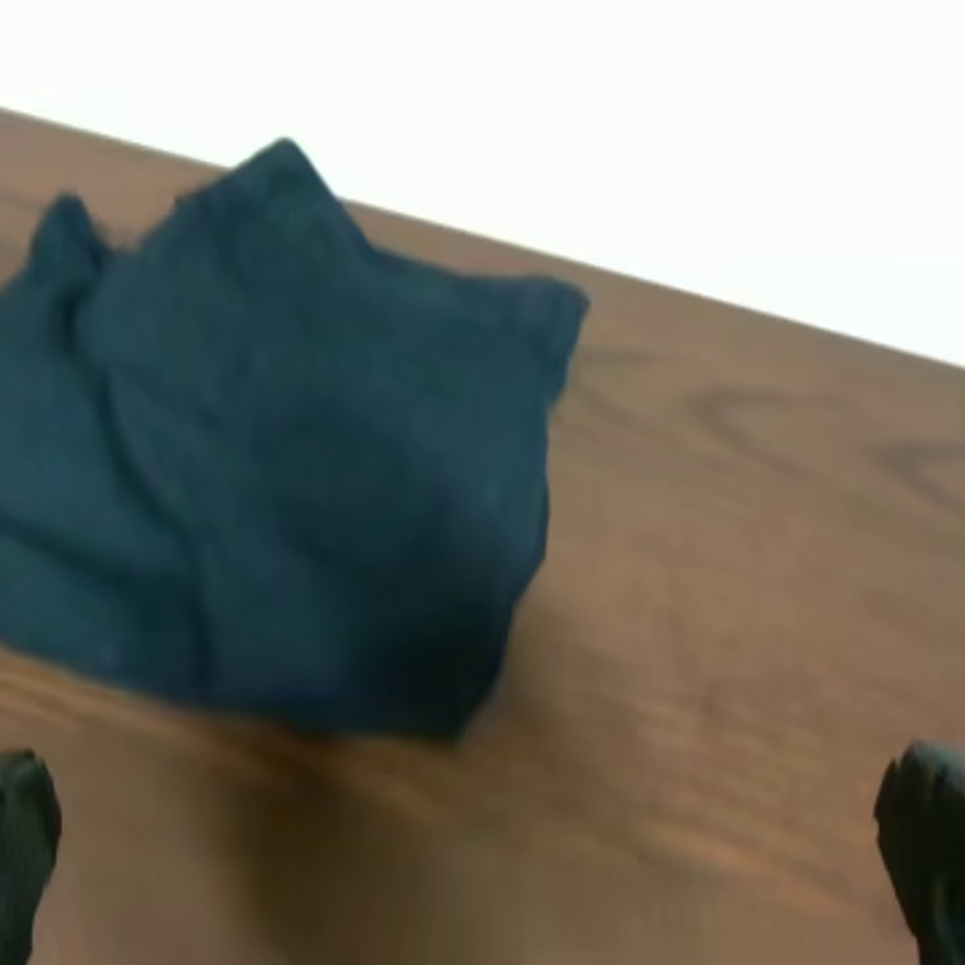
Are my finger tips less than 100 mm off from the navy fabric at (181,455)?
(a) Yes (b) No
b
